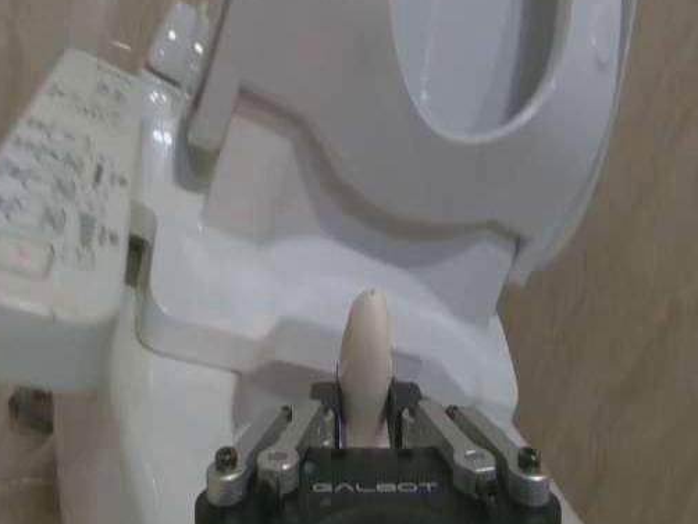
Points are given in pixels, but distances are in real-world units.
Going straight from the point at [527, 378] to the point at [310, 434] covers 76.3 cm.
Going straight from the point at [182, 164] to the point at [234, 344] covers 11.4 cm.
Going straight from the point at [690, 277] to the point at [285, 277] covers 59.9 cm.
